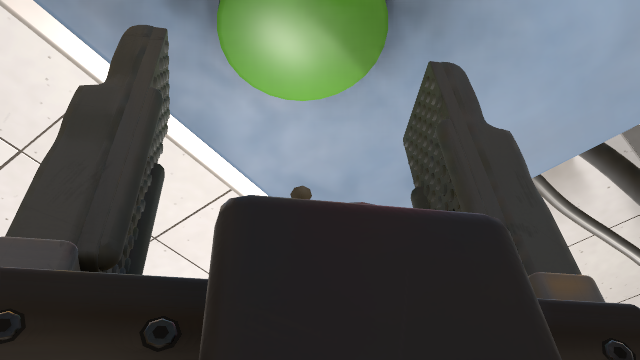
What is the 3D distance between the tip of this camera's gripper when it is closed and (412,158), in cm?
3.8

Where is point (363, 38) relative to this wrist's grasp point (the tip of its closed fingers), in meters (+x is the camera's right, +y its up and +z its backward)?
(0.020, 0.017, -0.012)

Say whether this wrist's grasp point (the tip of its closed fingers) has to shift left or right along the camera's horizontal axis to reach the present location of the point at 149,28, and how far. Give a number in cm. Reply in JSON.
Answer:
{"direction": "left", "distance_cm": 3.5}

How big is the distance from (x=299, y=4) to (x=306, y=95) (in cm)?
3.1

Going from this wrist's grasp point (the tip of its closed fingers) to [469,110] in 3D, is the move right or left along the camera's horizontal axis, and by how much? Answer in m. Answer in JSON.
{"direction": "right", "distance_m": 0.043}

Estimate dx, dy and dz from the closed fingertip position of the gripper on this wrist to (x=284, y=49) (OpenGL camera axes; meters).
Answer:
(-0.004, 0.014, -0.013)

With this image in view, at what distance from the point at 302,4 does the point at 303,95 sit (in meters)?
0.031

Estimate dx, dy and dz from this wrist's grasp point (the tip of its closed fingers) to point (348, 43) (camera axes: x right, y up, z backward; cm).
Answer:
(1.5, 1.6, -1.3)

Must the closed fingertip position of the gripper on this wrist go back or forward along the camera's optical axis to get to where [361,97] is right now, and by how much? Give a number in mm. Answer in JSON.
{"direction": "forward", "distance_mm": 38}

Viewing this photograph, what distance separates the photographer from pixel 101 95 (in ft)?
0.377

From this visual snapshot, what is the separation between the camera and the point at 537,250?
0.335 feet

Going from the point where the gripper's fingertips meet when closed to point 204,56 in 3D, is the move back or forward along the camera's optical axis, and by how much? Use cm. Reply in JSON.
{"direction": "forward", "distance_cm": 2.4}

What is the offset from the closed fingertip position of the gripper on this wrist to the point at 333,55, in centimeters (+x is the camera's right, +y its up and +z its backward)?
(1.1, 1.3, -1.6)

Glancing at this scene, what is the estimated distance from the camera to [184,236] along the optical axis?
1.505 m

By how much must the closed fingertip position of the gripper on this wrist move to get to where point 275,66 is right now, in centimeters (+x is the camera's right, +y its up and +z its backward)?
(-0.7, 1.0, -1.7)

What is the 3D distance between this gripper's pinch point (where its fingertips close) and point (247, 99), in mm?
41

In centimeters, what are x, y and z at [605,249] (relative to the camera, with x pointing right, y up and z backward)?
(84.2, -20.5, -164.5)

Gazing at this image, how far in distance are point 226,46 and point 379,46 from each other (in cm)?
4.6

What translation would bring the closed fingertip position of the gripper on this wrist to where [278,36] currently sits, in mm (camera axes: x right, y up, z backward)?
(-6, 17, -10)

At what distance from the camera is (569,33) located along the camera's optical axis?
0.596ft
